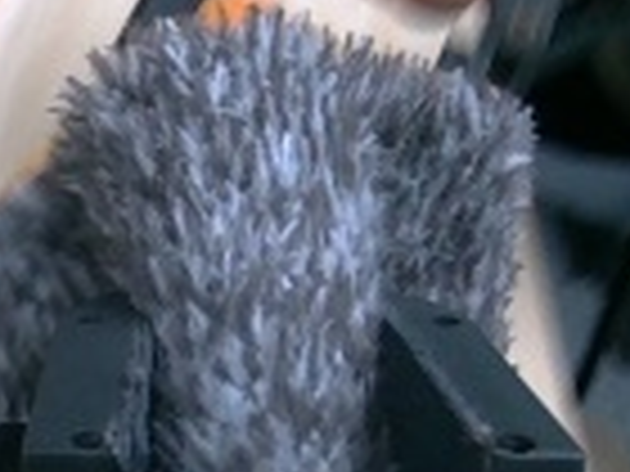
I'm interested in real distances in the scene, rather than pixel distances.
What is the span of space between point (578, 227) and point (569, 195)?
0.051 meters

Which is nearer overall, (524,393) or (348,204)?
(524,393)

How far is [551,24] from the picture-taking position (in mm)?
175

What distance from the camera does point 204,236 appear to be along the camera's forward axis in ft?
0.328

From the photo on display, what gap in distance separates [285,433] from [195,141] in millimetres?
34

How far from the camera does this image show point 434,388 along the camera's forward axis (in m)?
0.087

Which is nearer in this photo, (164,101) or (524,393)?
(524,393)

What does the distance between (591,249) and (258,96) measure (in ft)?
5.026

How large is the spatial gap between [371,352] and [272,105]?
0.107 ft

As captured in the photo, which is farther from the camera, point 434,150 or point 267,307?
point 434,150

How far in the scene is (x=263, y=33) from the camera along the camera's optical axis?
122 mm

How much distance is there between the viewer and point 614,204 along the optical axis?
1.622 m

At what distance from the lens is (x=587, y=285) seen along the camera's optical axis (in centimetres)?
152.3

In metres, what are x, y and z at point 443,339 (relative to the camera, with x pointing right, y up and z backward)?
(0.012, -0.010, -0.095)

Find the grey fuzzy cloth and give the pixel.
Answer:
(276,218)

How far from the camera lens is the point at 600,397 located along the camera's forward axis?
1.339 metres

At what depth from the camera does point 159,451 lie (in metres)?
0.091

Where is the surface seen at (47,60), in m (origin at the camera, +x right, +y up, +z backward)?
(-0.097, 0.063, -0.346)
